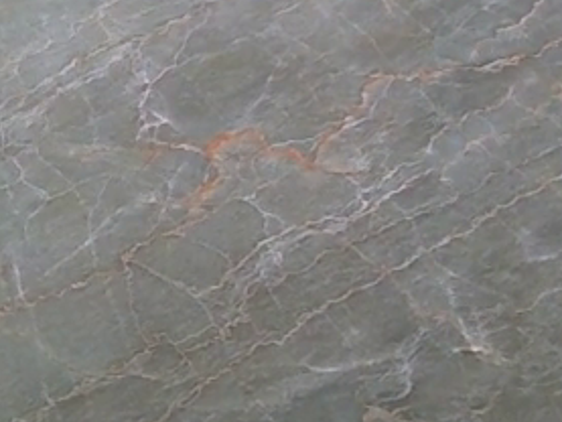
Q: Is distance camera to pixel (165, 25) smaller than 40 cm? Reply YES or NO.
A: YES.
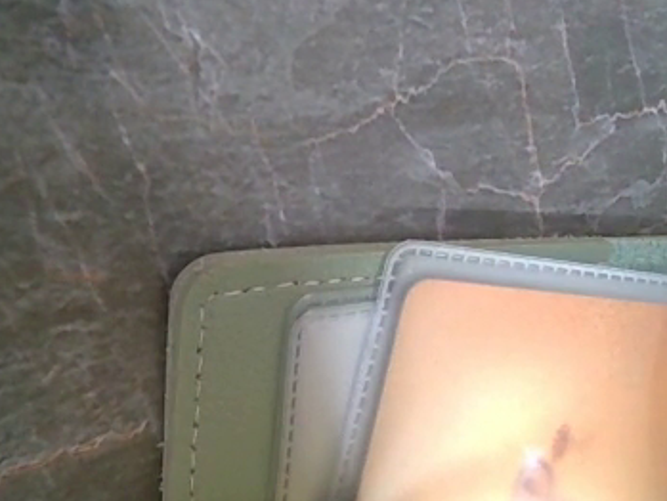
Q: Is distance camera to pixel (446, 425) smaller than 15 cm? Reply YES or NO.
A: YES.
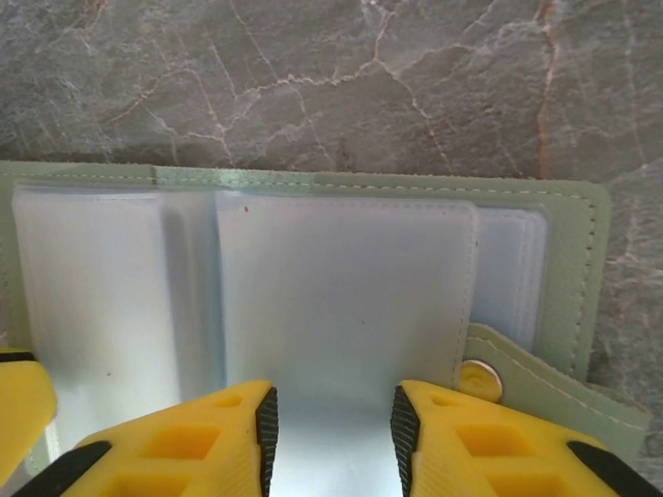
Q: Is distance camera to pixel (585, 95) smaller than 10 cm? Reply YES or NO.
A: YES.
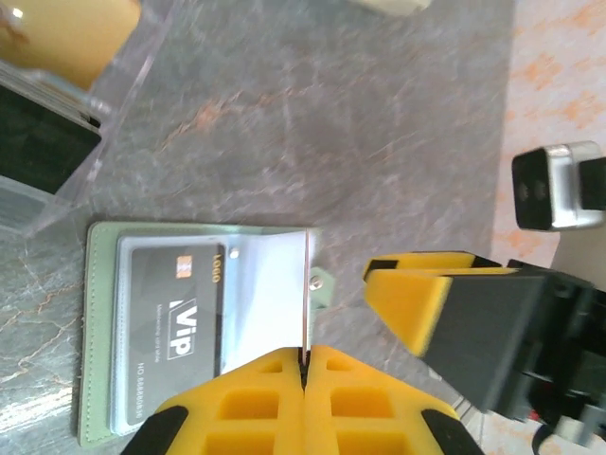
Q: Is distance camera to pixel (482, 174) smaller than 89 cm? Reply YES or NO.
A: YES.
